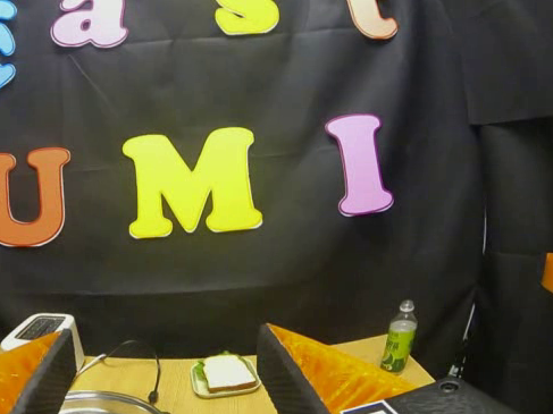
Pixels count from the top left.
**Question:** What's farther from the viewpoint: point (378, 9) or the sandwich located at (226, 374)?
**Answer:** Point (378, 9).

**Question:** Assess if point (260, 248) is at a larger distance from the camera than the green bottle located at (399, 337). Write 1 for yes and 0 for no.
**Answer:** 1

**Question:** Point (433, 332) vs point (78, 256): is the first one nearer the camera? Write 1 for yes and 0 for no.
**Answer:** 0

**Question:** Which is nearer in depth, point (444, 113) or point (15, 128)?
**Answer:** Point (15, 128).

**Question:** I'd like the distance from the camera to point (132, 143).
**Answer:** About 84.7 cm.

